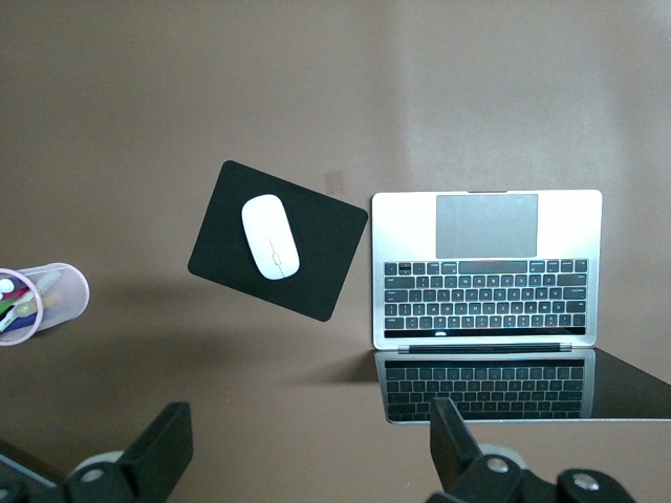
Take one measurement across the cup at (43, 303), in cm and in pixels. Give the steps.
Actual span ≈ 8.0 cm
Opposite edges: (39, 266), (46, 328)
Apparent span = √((46 − 39)² + (328 − 266)²) = 62 px
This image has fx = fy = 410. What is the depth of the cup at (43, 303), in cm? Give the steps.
Distance from the camera = focal length × actual span / apparent span = 410 × 8.0 / 62 = 52.9 cm
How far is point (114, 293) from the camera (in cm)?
55.8
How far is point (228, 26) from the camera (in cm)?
52.4
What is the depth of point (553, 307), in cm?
54.3
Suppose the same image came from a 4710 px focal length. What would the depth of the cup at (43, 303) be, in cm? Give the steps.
Distance from the camera = focal length × actual span / apparent span = 4710 × 8.0 / 62 = 607.7 cm
